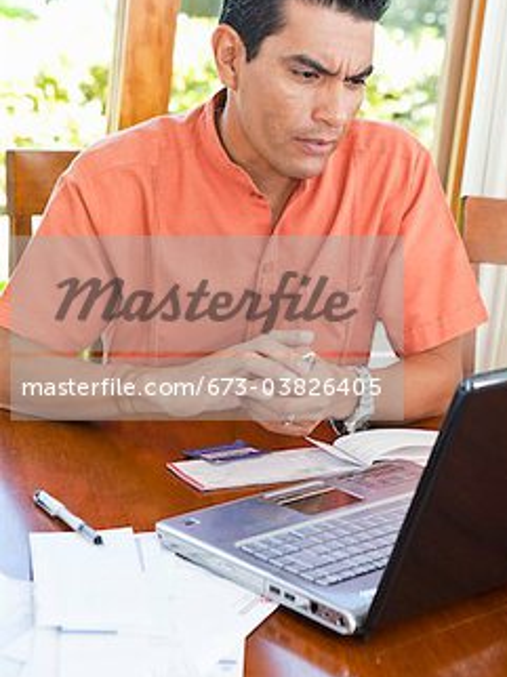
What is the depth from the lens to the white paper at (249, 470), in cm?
147.3
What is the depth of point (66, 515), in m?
1.302
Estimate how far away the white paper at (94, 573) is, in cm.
115.3
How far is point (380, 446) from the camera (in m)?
1.561
